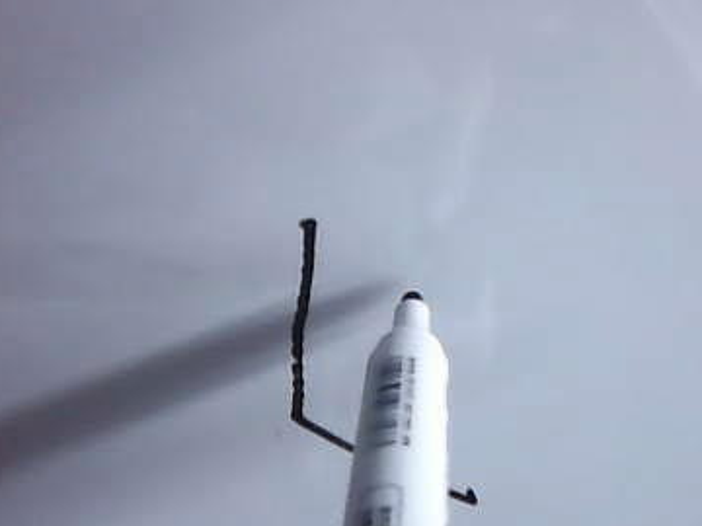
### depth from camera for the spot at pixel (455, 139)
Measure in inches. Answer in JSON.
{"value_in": 6.8}

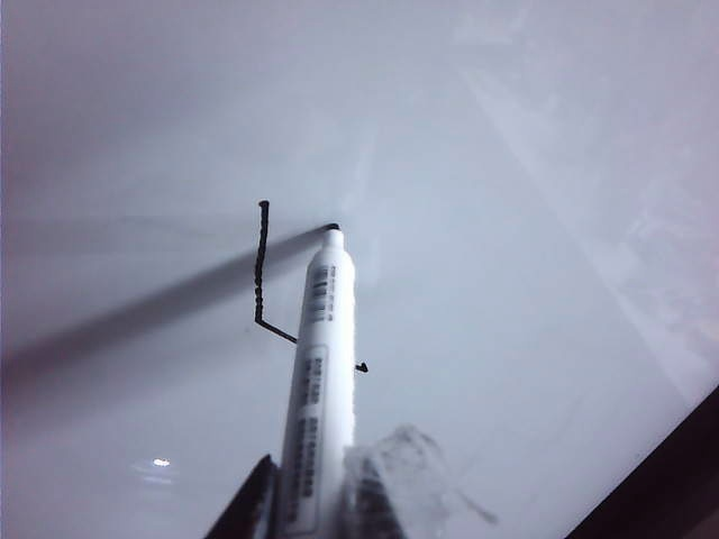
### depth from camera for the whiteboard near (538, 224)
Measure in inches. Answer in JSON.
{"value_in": 6.9}

